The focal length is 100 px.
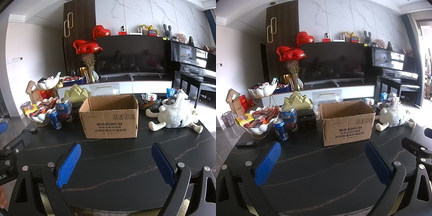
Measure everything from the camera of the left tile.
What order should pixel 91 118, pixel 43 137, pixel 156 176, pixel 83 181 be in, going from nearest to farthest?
1. pixel 156 176
2. pixel 83 181
3. pixel 91 118
4. pixel 43 137

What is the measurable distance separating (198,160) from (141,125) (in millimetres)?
336

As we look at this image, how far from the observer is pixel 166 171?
65mm

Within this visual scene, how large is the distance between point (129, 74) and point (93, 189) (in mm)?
1779

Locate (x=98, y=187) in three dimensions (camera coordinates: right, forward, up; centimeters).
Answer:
(-3.6, 25.2, -25.2)

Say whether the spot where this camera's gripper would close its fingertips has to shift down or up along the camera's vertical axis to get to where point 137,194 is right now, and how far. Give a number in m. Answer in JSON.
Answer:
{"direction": "down", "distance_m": 0.211}

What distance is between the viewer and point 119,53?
61.69 inches

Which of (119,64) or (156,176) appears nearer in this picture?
(156,176)

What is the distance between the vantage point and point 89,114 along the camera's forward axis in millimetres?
391

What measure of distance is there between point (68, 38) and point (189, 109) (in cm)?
214.2

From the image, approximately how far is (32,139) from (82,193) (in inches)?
18.39

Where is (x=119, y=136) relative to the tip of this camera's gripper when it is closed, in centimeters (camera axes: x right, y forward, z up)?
(3.8, 31.3, -8.4)

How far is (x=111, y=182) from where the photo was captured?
265 mm

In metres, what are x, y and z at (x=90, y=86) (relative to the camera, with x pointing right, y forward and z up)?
(-0.115, 0.666, 0.143)

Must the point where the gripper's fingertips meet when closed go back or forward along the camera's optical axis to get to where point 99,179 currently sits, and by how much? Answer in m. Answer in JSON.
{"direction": "forward", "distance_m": 0.153}

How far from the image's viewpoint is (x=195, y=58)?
122.1 cm

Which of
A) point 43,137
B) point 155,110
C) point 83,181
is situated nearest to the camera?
point 83,181

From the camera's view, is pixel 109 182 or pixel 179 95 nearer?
pixel 109 182

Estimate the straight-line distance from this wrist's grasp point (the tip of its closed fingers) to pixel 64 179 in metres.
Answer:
0.080

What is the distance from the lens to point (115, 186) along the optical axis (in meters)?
0.252

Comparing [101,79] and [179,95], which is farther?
[101,79]

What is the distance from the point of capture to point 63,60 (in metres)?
3.415

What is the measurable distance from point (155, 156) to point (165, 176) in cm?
2.8

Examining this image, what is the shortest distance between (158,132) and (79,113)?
0.372 meters

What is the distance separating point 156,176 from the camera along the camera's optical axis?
0.839 ft

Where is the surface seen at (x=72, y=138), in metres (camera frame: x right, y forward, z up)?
(-0.183, 0.478, -0.150)

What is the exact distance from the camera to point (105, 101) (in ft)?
1.708
